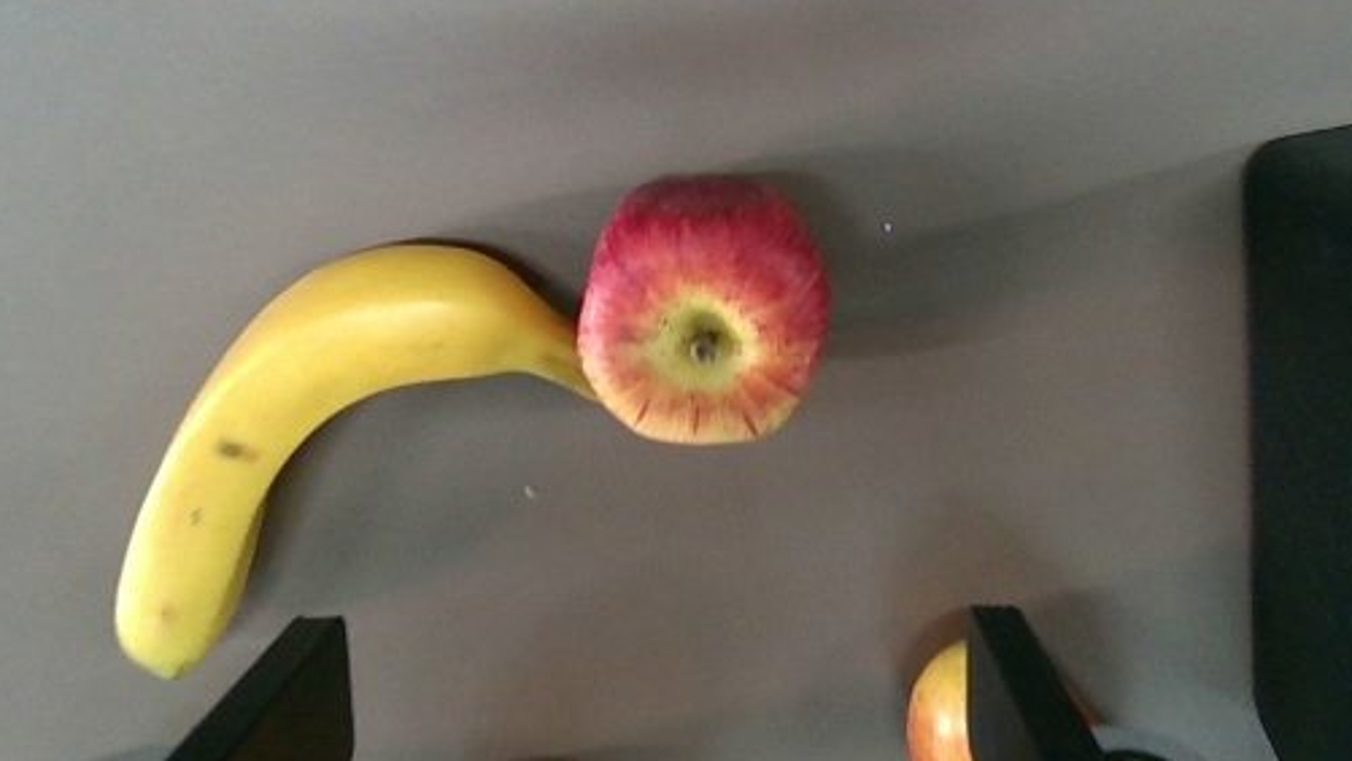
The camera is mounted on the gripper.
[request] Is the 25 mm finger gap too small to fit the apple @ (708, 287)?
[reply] yes
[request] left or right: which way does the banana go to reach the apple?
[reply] right
